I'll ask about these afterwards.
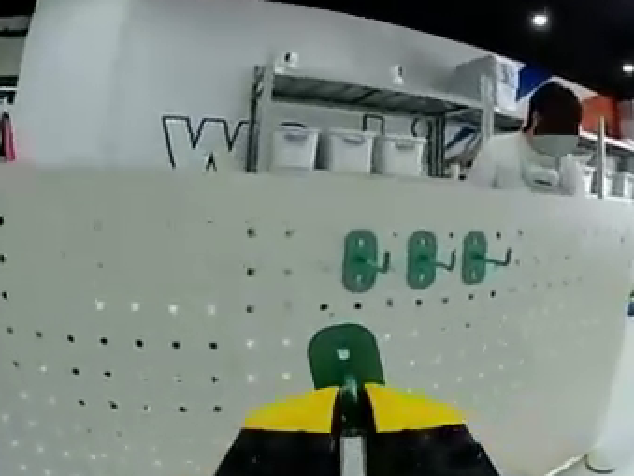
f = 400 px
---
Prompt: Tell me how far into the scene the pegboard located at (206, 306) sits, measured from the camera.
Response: roughly 0.25 m

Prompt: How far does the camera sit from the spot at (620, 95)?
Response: roughly 3.76 m

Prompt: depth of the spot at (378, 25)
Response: roughly 2.81 m

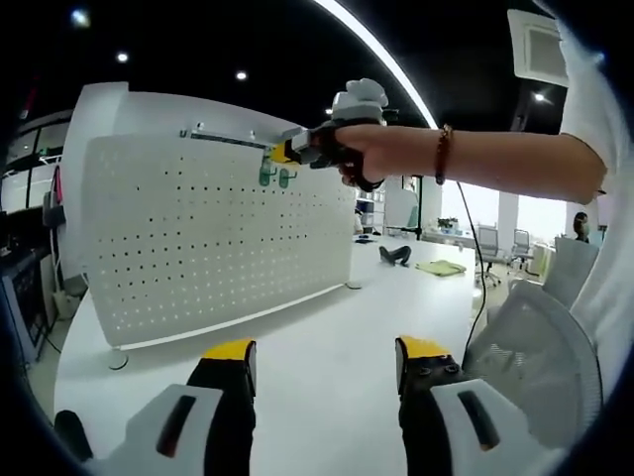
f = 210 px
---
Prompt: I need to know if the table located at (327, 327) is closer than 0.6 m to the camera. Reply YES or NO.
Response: YES

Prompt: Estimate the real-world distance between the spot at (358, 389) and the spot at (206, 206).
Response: roughly 0.39 m

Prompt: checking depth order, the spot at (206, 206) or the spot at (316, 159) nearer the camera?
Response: the spot at (316, 159)

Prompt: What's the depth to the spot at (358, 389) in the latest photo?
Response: roughly 0.25 m

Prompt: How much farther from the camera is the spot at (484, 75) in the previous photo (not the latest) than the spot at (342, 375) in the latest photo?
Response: 2.27 m

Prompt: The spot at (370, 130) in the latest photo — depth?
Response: roughly 0.20 m

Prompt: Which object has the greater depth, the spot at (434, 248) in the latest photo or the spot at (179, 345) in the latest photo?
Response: the spot at (434, 248) in the latest photo

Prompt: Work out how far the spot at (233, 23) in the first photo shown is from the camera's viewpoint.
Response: roughly 2.47 m

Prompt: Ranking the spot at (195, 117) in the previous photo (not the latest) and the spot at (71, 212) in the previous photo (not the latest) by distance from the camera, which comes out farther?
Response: the spot at (195, 117) in the previous photo (not the latest)

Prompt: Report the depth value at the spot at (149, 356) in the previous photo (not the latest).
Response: roughly 0.25 m

